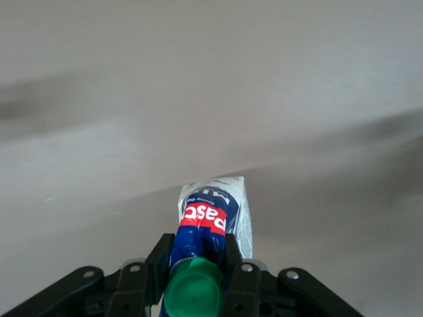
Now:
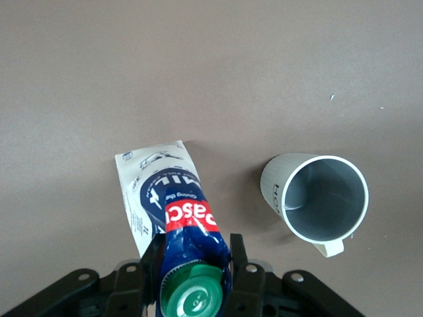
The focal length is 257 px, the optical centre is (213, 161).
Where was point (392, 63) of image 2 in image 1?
out of view
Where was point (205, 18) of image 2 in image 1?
[396, 11]
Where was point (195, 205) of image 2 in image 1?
moved
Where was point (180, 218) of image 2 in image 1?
moved
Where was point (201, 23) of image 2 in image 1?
[392, 16]
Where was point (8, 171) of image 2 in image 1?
[231, 138]
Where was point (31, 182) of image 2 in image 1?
[248, 147]
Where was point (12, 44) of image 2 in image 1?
[241, 33]
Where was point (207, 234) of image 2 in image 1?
moved
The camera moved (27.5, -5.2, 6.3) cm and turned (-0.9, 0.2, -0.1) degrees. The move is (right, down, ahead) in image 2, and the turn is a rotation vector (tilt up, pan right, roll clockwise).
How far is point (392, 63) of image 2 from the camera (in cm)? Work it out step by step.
Match in image 1: out of view, so can't triangulate
Estimated depth ≈ 32.1 cm
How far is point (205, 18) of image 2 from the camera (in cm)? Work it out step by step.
Match in image 1: (396, 11)
Lens distortion: small
Without the rotation = (396, 11) rotated by (0.9, -0.2, 0.1) degrees = (397, 6)
Parallax in x = 397 - 205 = 192 px
Pixels from centre = 397 - 213 = 184 px
Depth = (focal length * move right - pixels from centre * move ahead) / parallax = (257 * 27.5 - 184 * 6.3) / 192 = (7067.5 - 1159.2) / 192 = 5908.3 / 192 = 30.8 cm
